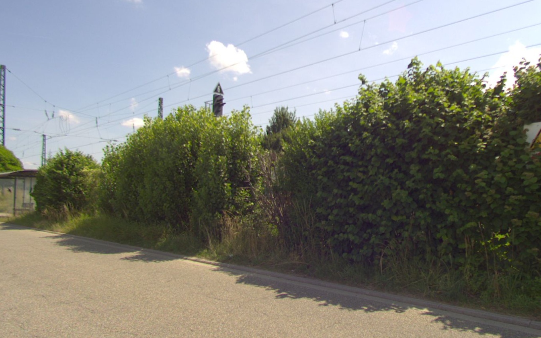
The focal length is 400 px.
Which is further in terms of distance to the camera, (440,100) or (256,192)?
(256,192)

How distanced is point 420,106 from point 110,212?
11205mm

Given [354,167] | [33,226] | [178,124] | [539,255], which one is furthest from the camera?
[33,226]

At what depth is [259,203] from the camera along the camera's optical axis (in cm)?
1000

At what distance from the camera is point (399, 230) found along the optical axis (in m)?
6.17

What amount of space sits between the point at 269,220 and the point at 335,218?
6.54 ft

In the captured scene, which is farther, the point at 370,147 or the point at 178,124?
the point at 178,124

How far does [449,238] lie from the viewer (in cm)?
580

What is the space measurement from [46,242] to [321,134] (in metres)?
9.82

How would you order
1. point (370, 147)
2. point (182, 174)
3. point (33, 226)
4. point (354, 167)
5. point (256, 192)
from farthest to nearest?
point (33, 226)
point (182, 174)
point (256, 192)
point (354, 167)
point (370, 147)

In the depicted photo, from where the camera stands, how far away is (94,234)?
1325 cm

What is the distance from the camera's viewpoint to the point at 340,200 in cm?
673

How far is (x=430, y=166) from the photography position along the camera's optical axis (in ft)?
20.5

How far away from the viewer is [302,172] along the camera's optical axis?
8130 mm

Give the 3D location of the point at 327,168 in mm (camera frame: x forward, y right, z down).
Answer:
(7588, 1100, -17)

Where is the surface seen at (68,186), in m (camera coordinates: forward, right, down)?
(17.43, -8.29, 0.71)

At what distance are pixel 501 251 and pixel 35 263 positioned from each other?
898 centimetres

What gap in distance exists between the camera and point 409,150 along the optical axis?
21.1 feet

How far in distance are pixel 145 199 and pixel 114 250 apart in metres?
1.74

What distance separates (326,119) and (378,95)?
1.55 meters

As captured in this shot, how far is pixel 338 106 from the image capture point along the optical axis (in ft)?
24.7

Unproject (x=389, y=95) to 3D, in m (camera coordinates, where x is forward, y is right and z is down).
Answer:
(7.75, 2.34, -1.41)

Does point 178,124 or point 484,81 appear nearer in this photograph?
point 484,81
